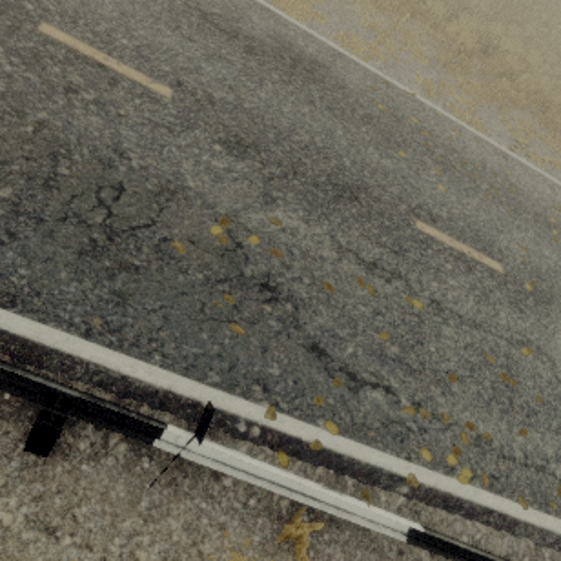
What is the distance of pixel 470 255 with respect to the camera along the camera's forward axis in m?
8.28

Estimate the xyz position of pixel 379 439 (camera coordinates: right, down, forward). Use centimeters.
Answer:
(97, 160, 560)

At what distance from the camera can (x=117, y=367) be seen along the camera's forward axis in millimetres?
4754

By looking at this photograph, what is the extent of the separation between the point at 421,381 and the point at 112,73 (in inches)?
189

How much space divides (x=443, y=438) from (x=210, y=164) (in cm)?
390

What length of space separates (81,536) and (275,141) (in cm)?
530

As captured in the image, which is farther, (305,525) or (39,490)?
(305,525)

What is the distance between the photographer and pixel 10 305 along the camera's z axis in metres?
4.63

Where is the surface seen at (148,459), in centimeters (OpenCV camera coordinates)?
(-108, 147, 451)

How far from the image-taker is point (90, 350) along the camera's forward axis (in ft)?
15.5

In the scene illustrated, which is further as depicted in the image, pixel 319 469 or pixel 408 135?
pixel 408 135

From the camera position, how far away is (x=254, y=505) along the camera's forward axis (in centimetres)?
470

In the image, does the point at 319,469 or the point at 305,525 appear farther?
the point at 319,469

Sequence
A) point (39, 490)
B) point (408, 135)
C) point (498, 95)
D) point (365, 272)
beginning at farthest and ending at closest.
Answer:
point (498, 95), point (408, 135), point (365, 272), point (39, 490)

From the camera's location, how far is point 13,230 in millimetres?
5048

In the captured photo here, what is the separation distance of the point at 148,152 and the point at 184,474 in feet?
11.4

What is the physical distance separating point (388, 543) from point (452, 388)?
2.07 m

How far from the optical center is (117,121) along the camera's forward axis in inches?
254

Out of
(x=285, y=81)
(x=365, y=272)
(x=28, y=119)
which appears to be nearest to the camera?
(x=28, y=119)

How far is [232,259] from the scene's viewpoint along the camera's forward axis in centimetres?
606

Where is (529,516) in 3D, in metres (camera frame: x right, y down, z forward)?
(2.64, 2.53, 5.96)

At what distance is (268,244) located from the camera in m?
6.44

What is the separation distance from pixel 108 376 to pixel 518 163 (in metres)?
9.08
